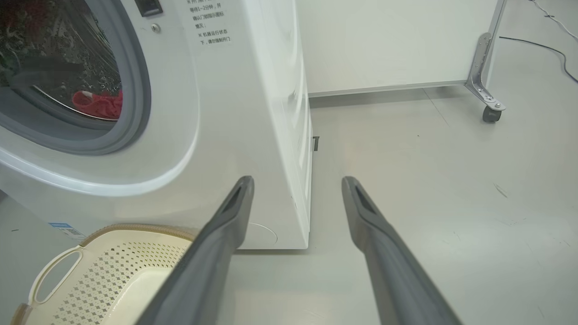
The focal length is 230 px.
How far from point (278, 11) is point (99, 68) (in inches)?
19.78

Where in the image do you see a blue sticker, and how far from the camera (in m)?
(64, 228), 0.453 m

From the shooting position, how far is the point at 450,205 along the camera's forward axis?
492 millimetres

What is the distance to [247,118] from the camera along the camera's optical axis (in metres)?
0.240

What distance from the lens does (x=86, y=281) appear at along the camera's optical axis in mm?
388

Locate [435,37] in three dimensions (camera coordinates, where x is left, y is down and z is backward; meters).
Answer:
(-0.429, -0.367, -0.650)

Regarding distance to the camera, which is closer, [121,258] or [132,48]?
[132,48]

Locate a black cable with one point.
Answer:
[550,48]

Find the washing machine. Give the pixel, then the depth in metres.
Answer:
(234,112), 0.234 metres

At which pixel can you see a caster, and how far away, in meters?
(489, 113), 0.654 meters

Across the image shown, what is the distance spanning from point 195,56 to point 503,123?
86.1 centimetres

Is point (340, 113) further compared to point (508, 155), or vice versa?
point (340, 113)

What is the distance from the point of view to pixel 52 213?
41.3cm

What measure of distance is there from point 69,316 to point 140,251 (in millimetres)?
139

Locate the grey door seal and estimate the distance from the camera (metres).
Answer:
(132, 117), 0.265 metres

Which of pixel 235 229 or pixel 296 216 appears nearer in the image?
pixel 235 229

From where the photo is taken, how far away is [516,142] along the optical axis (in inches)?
23.45

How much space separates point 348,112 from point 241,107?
0.653m

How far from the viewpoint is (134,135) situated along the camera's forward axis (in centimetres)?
28.9

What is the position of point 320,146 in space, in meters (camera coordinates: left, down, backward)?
(-0.098, -0.050, -0.700)

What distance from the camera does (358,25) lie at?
649mm

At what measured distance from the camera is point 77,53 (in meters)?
0.481
